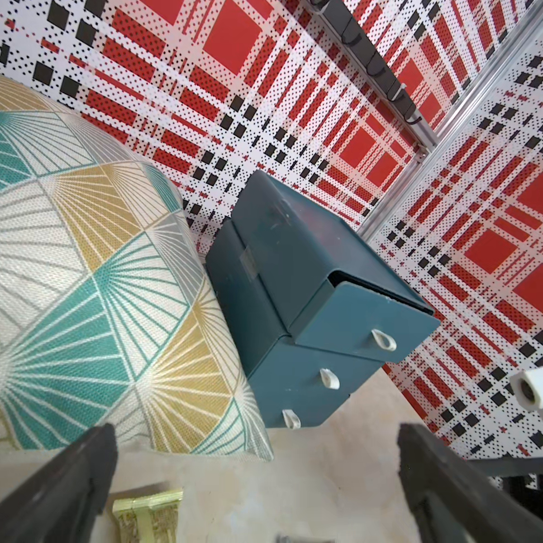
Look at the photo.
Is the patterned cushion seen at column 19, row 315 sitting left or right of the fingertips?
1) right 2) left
2)
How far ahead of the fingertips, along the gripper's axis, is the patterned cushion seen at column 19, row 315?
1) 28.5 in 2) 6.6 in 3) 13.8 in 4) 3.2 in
4)
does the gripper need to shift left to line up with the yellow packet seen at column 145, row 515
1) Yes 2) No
1)
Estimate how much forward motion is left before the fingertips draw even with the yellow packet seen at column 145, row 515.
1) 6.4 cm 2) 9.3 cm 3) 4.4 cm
1)
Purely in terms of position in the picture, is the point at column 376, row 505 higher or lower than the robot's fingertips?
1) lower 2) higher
1)
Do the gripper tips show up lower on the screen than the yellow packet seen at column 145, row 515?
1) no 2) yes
1)
